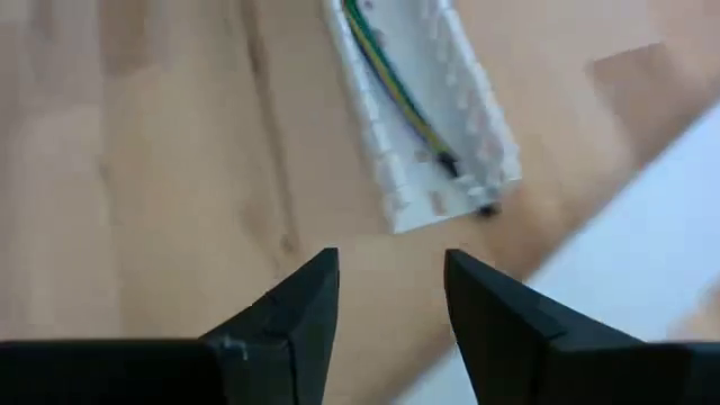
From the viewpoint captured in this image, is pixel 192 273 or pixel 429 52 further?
pixel 429 52

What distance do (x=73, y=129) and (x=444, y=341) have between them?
233 millimetres

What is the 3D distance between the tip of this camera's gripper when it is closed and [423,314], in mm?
67

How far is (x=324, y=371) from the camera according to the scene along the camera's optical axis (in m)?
0.083

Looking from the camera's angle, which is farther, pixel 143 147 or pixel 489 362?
pixel 143 147

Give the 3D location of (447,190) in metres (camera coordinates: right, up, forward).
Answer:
(0.043, 0.007, 0.180)

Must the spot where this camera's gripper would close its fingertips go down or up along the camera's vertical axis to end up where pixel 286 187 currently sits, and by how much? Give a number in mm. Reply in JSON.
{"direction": "up", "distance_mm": 27}

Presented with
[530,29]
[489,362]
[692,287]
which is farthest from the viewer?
[530,29]

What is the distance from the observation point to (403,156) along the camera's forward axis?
18.7 centimetres

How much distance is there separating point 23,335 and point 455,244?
216 mm

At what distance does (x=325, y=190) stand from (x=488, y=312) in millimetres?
122

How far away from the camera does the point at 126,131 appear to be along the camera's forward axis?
0.673ft

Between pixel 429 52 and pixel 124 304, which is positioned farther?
pixel 429 52

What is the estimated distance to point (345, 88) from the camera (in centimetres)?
20.1

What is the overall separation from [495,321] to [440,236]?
0.102 m

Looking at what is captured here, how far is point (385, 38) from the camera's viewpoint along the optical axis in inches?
8.16

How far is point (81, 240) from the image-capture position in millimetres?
189

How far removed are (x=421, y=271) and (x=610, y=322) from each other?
0.259ft

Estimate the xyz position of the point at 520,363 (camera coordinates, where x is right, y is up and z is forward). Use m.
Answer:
(0.029, -0.029, 0.065)

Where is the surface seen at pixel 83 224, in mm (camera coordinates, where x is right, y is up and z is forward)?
(-147, -11, 192)

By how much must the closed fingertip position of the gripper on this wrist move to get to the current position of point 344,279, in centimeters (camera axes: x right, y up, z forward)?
(-1.8, -1.7, 6.3)

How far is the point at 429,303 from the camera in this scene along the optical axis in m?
0.167

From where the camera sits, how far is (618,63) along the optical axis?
19.1cm

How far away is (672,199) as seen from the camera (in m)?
0.160

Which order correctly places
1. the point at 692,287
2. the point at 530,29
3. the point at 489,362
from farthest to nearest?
the point at 530,29
the point at 692,287
the point at 489,362

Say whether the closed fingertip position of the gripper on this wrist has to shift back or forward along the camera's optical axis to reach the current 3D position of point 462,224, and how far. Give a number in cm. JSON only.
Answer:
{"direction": "forward", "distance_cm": 6.6}

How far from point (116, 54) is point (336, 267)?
22.1 centimetres
